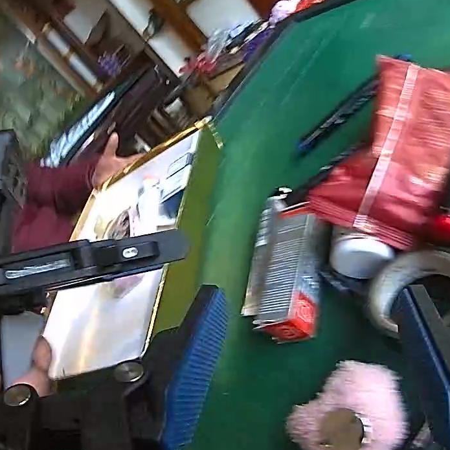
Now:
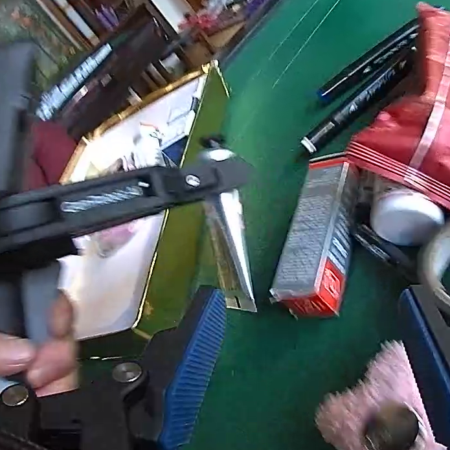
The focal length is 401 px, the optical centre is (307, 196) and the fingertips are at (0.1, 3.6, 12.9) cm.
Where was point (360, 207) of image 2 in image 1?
[325, 247]
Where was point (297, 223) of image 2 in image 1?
[273, 263]
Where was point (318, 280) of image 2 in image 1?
[292, 309]
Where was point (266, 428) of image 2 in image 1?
[246, 434]
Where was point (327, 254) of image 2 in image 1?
[298, 287]
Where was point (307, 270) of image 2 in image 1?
[283, 302]
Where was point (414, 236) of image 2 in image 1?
[367, 271]
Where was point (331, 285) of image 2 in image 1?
[303, 313]
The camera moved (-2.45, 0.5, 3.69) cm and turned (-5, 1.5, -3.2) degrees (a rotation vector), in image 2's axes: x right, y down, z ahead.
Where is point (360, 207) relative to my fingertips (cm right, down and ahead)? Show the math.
In image 1: (325, 247)
Lens distortion: small
Without the rotation = (325, 247) rotated by (5, -1.5, 3.2) degrees = (313, 212)
Shift in x = 313 - 360 = -47 px
Pixels from centre = 313 - 307 = 6 px
Depth = (focal length × move right - pixels from centre × move ahead) / shift = (401 × (-2.45) - 6 × 3.69) / (-47) = (-982.45 - 22.14) / (-47) = -1004.59 / (-47) = 21.4 cm
Right of the camera = (x - centre x) × depth / focal length = (360 - 307) × 21.4 / 401 = 2.8 cm
Down from the camera = (y - centre y) × depth / focal length = (207 - 196) × 21.4 / 401 = 0.6 cm
From the fingertips = (right, down, depth) - fingertips = (2.8, 0.6, 21.4) - (0.1, 3.6, 12.9) = (2.7, -3.0, 8.5) cm
Would closing now pinch that exact spot? no
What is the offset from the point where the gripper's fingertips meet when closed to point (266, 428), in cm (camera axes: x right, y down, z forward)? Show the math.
In image 1: (246, 434)
Lens distortion: too large to triangulate
Estimated depth ≈ 17.3 cm
Right of the camera ≈ -2.0 cm
Down from the camera ≈ 11.5 cm
From the fingertips = (right, down, depth) - fingertips = (-2.0, 11.5, 17.3) - (0.1, 3.6, 12.9) = (-2.1, 7.9, 4.4) cm
Would closing now pinch that exact spot? no
